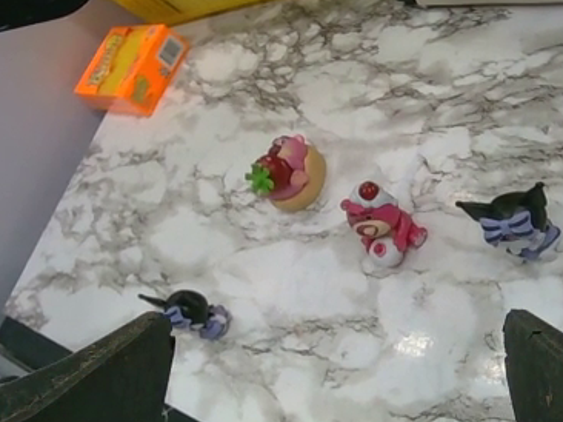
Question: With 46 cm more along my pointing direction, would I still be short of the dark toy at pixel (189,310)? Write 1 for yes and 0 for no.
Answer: 0

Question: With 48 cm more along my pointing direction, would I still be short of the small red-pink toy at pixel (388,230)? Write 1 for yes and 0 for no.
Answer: 0

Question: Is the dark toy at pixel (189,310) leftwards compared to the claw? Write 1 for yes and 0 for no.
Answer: 1

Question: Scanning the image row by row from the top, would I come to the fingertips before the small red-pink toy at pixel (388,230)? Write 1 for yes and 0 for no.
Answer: 0.

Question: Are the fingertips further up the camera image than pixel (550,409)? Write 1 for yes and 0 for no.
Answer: 1.

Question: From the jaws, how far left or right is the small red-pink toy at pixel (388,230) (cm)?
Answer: For the small red-pink toy at pixel (388,230): 2.7 cm right.

